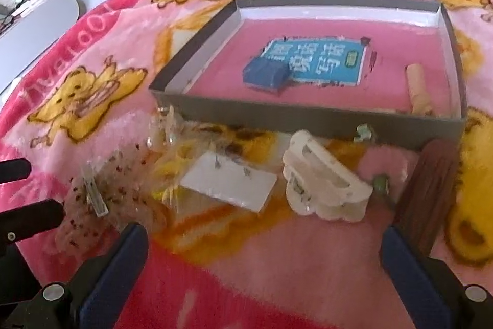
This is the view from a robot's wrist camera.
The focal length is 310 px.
Report the longest visible dimension of the small dark blue cube-shaped box at [262, 73]. Roughly is fine. Reply in plain English. It measures roughly 5 cm.
